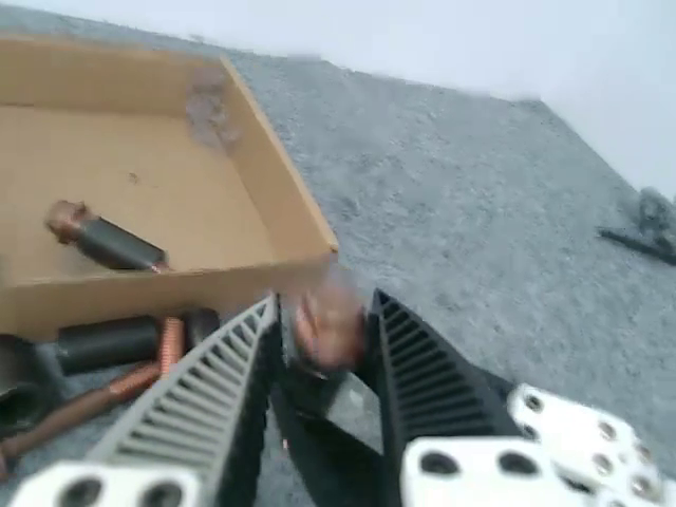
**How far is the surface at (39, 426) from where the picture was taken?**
166 mm

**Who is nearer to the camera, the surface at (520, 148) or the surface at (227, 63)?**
the surface at (227, 63)

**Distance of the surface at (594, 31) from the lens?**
634 mm

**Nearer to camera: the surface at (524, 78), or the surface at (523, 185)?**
the surface at (523, 185)

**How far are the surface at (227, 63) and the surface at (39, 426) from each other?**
229 mm

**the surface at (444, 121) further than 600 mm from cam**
no

